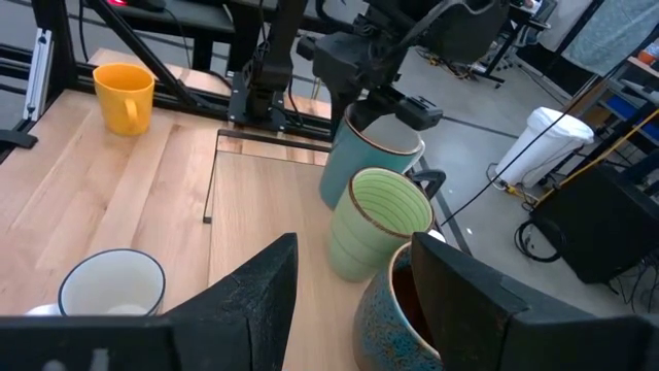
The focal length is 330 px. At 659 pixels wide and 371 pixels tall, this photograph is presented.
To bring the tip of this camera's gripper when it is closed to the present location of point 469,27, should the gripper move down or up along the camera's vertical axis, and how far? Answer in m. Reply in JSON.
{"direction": "up", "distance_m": 0.153}

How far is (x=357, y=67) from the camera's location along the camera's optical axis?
314mm

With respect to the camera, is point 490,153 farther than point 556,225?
Yes

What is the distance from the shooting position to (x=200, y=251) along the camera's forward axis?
1.592 feet

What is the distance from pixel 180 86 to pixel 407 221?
545 mm

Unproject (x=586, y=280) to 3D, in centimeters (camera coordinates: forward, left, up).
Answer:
(214.1, -166.7, -59.7)

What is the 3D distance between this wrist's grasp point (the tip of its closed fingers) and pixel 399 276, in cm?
19.8

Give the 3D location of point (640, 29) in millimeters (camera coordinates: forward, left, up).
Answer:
(3961, -3715, 1882)

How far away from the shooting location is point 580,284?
217.5 cm

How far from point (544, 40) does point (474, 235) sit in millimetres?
4126

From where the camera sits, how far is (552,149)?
8.249ft

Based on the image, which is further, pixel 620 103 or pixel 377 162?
pixel 620 103

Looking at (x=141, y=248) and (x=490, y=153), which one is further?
(x=490, y=153)

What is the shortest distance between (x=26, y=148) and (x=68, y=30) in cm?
21.9

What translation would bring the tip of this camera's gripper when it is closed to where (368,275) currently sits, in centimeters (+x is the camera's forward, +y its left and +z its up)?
(22.9, -3.0, -7.0)

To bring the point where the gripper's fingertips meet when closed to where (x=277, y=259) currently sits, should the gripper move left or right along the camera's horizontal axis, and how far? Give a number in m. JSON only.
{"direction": "left", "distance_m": 0.023}

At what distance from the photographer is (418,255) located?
0.100 meters

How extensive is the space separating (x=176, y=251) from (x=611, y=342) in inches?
19.84

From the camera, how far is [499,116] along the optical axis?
389.3 centimetres

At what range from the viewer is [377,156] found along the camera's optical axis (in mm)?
350

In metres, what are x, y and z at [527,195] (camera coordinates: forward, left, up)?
(2.739, -1.642, -0.059)

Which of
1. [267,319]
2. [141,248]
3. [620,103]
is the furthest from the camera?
[620,103]

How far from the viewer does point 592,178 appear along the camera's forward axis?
6.816 feet

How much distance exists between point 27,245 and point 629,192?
2675 mm

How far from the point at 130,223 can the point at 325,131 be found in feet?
1.531

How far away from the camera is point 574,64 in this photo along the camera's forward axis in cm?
473.9

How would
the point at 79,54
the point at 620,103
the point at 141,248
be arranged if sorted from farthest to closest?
the point at 620,103 → the point at 79,54 → the point at 141,248
